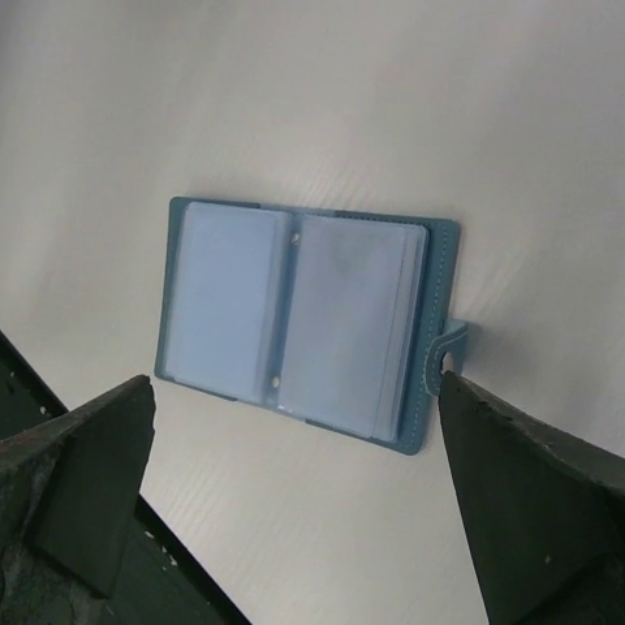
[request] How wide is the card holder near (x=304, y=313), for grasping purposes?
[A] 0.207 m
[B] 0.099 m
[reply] [B] 0.099 m
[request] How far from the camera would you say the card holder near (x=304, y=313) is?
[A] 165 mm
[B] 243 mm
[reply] [B] 243 mm
